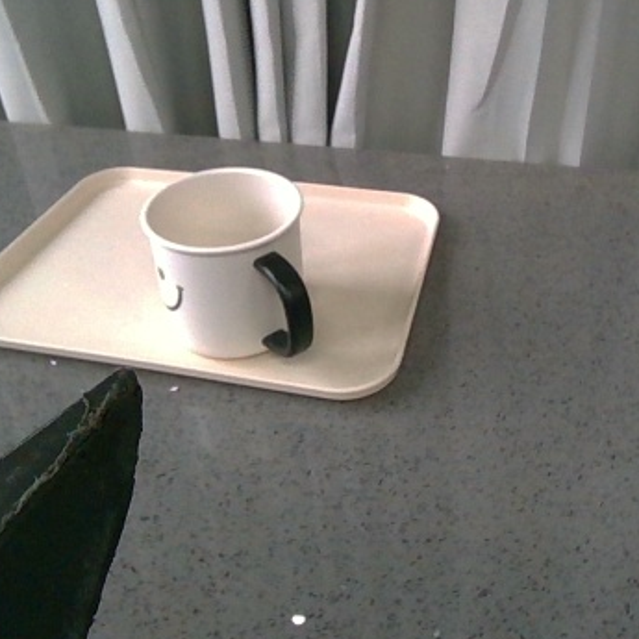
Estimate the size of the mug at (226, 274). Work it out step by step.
Physical size: about 12.0 cm
Edges: (218, 168), (233, 357)
Size in the image = sqrt((233 - 218)^2 + (357 - 168)^2) = 190 px
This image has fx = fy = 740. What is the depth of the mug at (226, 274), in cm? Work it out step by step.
Depth = focal length * physical size / size in the image = 740 * 12.0 / 190 = 46.7 cm
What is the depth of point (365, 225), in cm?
57.9
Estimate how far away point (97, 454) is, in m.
0.084
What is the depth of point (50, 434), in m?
0.082
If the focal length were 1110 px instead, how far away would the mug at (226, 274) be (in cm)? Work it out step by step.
Depth = focal length * physical size / size in the image = 1110 * 12.0 / 190 = 70.1 cm
